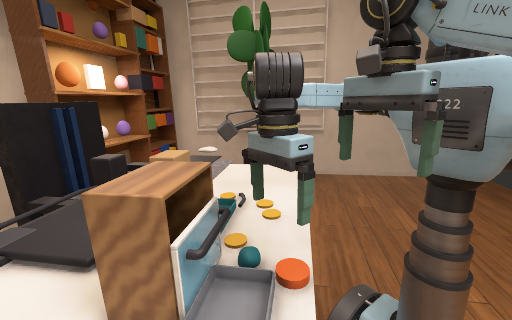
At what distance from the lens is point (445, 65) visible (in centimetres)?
54.6

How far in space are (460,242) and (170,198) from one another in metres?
0.73

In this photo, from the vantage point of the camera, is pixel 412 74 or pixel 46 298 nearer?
pixel 412 74

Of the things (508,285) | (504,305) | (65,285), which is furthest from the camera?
(508,285)

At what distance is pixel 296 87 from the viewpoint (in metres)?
0.35

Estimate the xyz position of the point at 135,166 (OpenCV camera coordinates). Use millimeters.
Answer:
(-750, 40, 1518)

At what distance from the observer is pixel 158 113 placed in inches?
134.96

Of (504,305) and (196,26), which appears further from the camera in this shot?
(196,26)

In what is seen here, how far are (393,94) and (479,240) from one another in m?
2.33

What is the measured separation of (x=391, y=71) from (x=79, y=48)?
9.697 ft

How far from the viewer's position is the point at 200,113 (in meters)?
3.75

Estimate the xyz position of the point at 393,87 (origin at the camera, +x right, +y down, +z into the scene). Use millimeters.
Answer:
(177, -93, 314)

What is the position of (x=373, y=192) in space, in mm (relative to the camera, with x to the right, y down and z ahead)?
(1398, 387, 2899)

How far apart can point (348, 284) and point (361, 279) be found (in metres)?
0.10

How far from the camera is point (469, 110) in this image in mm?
513

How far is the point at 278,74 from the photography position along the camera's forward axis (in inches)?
13.27

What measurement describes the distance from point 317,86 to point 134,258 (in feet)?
1.89

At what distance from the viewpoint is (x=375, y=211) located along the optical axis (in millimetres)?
2422

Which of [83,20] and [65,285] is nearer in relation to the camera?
[65,285]

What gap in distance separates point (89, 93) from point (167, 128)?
4.940 ft

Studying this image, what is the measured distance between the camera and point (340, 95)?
0.70 metres

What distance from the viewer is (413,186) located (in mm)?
3052

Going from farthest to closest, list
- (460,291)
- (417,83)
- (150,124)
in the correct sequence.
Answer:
(150,124), (460,291), (417,83)
